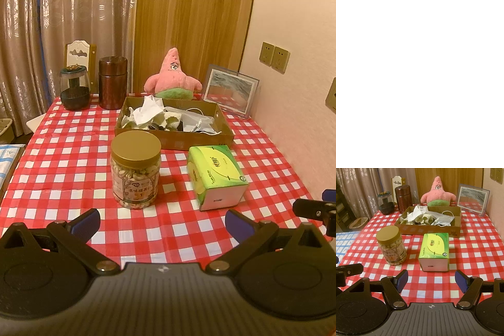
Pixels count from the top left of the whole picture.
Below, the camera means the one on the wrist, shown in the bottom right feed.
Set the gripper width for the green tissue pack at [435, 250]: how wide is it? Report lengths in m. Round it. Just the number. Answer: 0.10
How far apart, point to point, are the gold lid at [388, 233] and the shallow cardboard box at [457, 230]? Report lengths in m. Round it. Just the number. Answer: 0.30
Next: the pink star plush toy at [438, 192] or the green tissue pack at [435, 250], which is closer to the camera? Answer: green tissue pack
